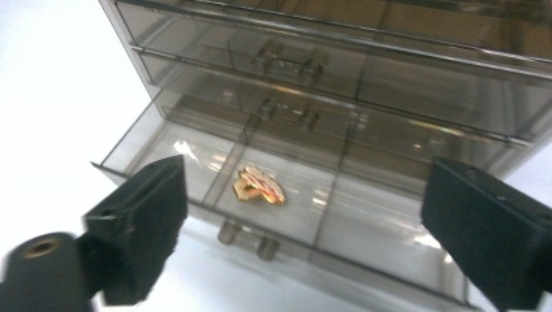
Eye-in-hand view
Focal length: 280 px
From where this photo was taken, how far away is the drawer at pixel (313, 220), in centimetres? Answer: Estimated at 18.2 centimetres.
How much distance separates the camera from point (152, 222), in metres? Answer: 0.069 metres or so.
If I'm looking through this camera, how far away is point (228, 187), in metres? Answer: About 0.198 metres from the camera.
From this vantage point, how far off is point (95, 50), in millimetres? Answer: Estimated at 304 millimetres.
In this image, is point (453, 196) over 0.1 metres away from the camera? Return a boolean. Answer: false
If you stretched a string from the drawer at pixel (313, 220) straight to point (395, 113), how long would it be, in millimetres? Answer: They're about 83 millimetres apart.
